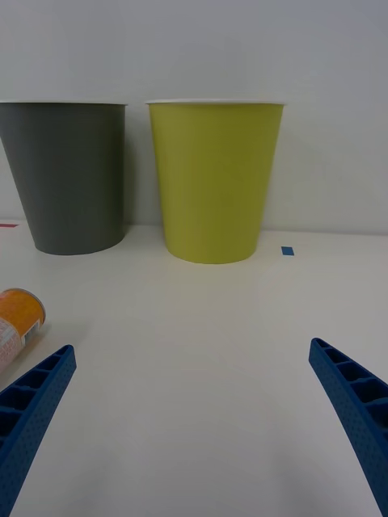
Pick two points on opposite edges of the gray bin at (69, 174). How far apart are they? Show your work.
Real size ≈ 22.8 cm
Edge pixels: (62, 102), (62, 254)
Size in the image = 254 - 102 = 152 px
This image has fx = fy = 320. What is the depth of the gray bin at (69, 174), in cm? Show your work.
Depth = focal length × real size / size in the image = 320 × 22.8 / 152 = 48.0 cm
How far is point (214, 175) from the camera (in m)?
0.428
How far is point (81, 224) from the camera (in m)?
0.503
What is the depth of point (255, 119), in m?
0.398
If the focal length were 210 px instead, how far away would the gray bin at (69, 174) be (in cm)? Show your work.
Depth = focal length × real size / size in the image = 210 × 22.8 / 152 = 31.5 cm
